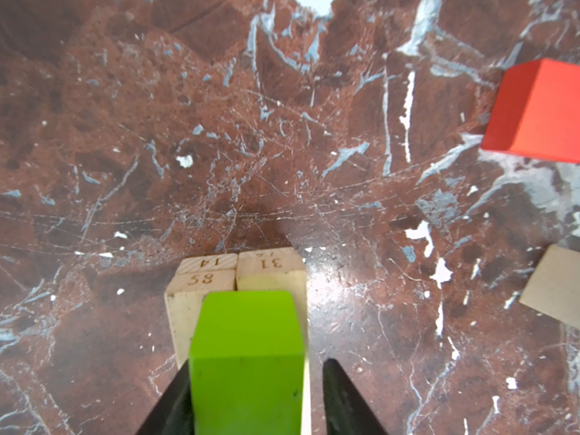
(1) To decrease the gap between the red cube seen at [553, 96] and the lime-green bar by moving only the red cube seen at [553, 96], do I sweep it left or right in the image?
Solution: Left.
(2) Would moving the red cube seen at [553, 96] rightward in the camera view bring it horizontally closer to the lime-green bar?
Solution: No.
